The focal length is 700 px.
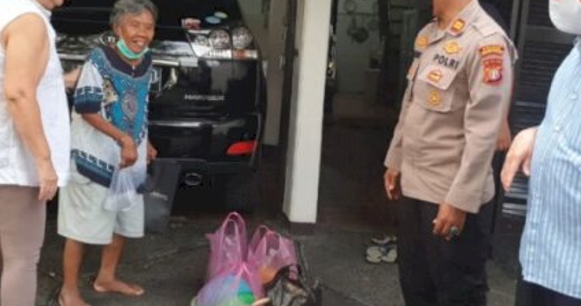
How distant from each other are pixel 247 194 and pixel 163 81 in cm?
151

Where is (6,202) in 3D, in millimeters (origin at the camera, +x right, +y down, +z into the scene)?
(-1046, 181, 2623)

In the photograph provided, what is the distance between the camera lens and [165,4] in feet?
15.7

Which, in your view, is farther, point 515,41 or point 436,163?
point 515,41

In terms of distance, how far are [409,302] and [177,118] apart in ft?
7.04

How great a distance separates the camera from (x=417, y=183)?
268 centimetres

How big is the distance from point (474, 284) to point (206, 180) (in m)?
3.14

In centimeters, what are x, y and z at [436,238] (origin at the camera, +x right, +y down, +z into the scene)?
(55, 32, 262)

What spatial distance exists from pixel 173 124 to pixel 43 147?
1.93m

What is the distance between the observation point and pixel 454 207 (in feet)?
8.10

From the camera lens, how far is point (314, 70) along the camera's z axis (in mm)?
4635

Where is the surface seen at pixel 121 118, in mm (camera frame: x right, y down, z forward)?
(-799, -162, 3338)

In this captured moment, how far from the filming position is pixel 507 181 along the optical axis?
80.0 inches

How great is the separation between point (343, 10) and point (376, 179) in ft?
35.4

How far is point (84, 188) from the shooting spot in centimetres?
334

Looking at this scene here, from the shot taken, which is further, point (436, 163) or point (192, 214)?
point (192, 214)

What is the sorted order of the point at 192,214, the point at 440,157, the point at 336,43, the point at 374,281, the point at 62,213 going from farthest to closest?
the point at 336,43 > the point at 192,214 > the point at 374,281 > the point at 62,213 > the point at 440,157

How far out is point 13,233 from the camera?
8.71 ft

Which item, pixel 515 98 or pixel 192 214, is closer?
pixel 515 98

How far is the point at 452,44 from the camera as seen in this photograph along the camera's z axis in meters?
2.56

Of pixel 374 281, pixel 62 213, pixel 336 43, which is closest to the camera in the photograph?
pixel 62 213

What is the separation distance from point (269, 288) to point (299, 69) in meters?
1.92

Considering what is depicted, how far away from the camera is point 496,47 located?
2455 millimetres
